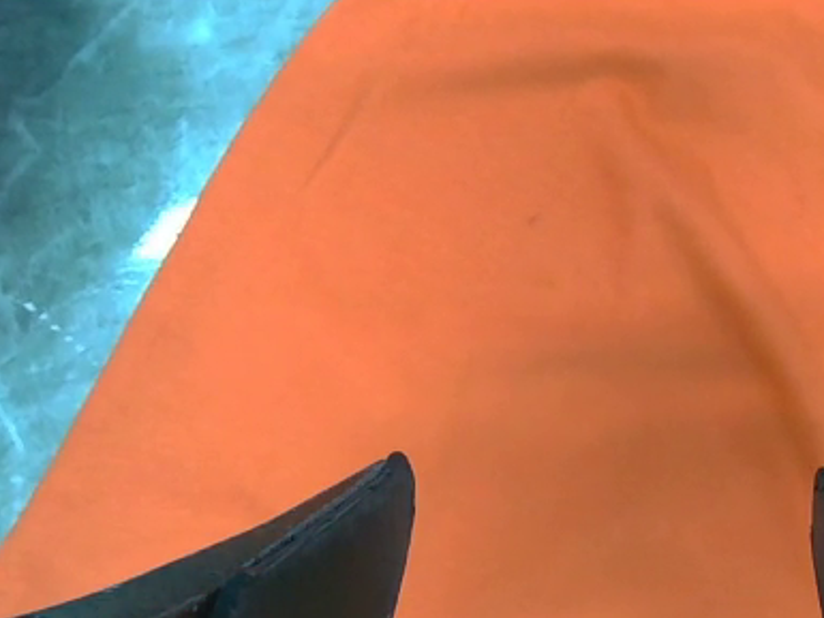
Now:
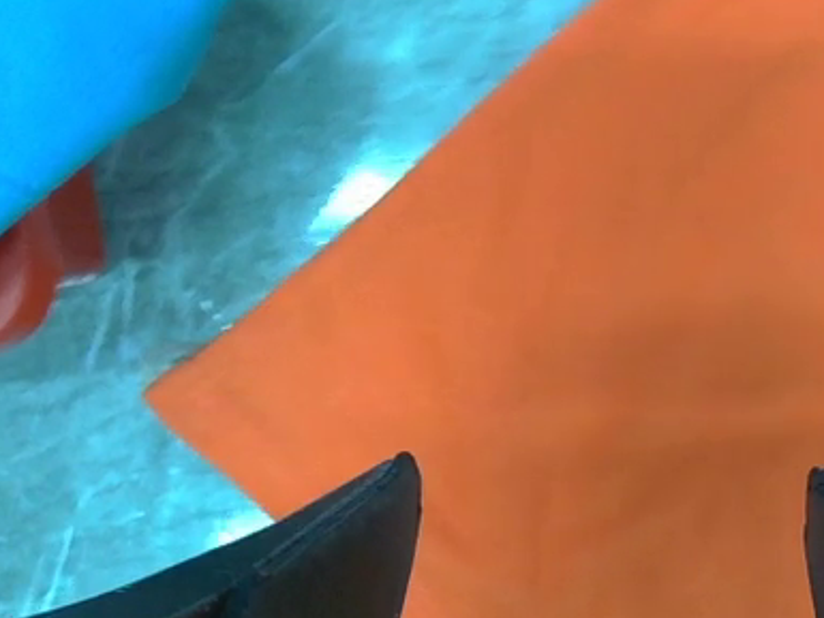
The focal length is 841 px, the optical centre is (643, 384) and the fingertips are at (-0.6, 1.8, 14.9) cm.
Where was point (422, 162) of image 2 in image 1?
[239, 142]
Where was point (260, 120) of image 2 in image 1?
[60, 114]
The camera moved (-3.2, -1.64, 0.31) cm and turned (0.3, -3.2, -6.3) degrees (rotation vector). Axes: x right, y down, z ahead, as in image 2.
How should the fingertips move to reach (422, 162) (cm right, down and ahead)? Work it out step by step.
Same point in image 1: (239, 142)
Lens distortion: small
With the camera's turn undone = (239, 142) rotated by (-0.3, 3.2, 6.3) degrees = (324, 113)
Parallax in x = 324 − 422 = -98 px
Pixels from centre = 324 − 643 = -319 px
Depth = (focal length × move right − pixels from centre × move ahead) / parallax = (841 × (-3.2) − (-319) × 0.31) / (-98) = (-2691.2 − (-98.89)) / (-98) = -2592.31 / (-98) = 26.5 cm
Right of the camera = (x − centre x) × depth / focal length = (422 − 643) × 26.5 / 841 = -7.0 cm
Down from the camera = (y − centre y) × depth / focal length = (162 − 384) × 26.5 / 841 = -7.0 cm
Offset = (right, down, depth) − fingertips = (-7.0, -7.0, 26.5) − (-0.6, 1.8, 14.9) = (-6.4, -8.8, 11.6) cm
Between the fingers? no
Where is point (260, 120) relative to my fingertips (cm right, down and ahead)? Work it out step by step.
Same point in image 1: (60, 114)
Lens distortion: small
With the camera's turn undone = (60, 114) rotated by (-0.3, 3.2, 6.3) degrees = (159, 71)
Parallax in x = 159 − 260 = -101 px
Pixels from centre = 159 − 643 = -484 px
Depth = (focal length × move right − pixels from centre × move ahead) / parallax = (841 × (-3.2) − (-484) × 0.31) / (-101) = (-2691.2 − (-150.04)) / (-101) = -2541.16 / (-101) = 25.2 cm
Right of the camera ≈ -11.6 cm
Down from the camera ≈ -7.9 cm
Offset = (right, down, depth) − fingertips = (-11.6, -7.9, 25.2) − (-0.6, 1.8, 14.9) = (-11.0, -9.7, 10.3) cm
Between the fingers? no
